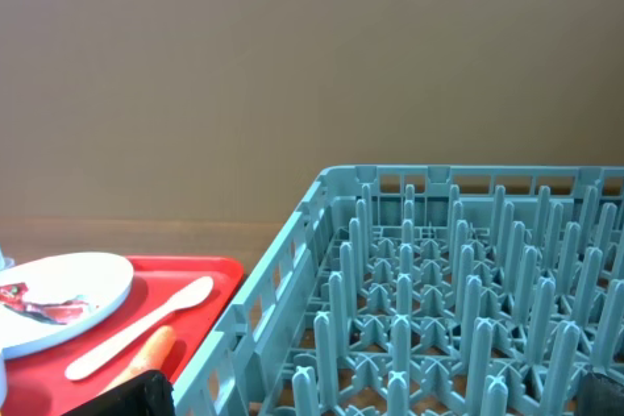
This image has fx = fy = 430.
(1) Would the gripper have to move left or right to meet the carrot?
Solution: left
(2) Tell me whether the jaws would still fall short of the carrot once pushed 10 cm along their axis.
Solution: yes
